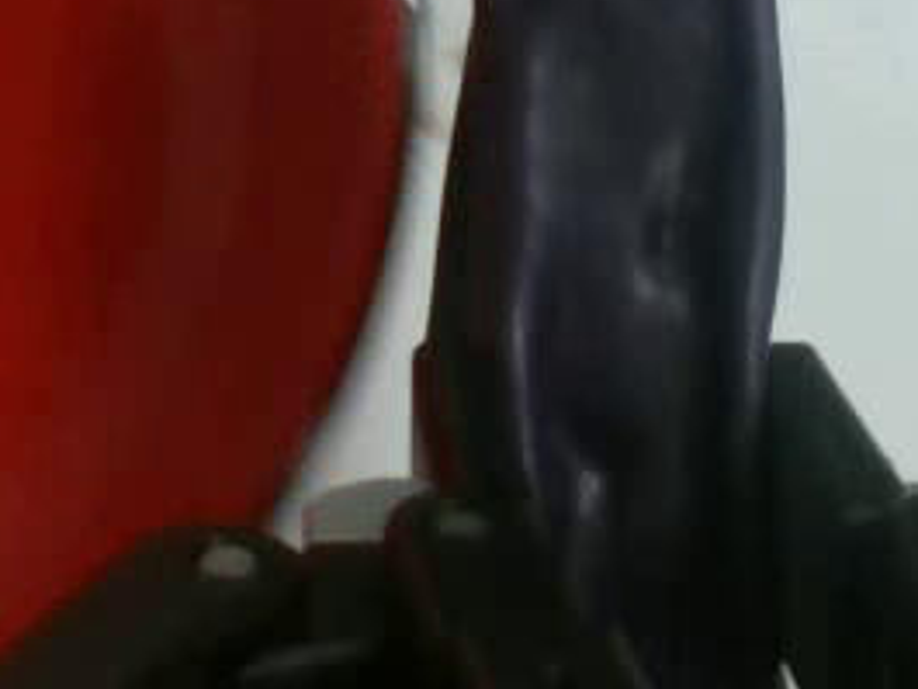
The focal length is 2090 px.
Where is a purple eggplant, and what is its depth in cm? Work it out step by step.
Position in the image: (594, 361)
Edges: (473, 33), (775, 29)
Apparent size = √((775 - 473)² + (33 - 29)²) = 302 px
Real size ≈ 2.5 cm
Distance = focal length × real size / apparent size = 2090 × 2.5 / 302 = 17.3 cm
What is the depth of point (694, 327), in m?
0.17
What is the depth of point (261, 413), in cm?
28.9
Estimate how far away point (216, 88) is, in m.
0.32
